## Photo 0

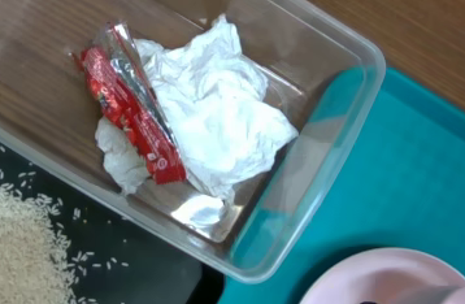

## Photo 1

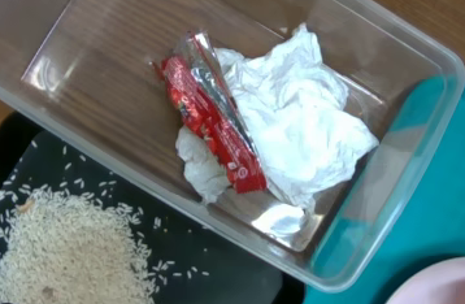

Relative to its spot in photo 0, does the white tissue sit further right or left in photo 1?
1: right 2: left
1: right
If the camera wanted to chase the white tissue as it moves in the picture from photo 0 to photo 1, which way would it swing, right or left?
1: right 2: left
1: right
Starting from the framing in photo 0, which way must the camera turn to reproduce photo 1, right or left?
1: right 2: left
2: left
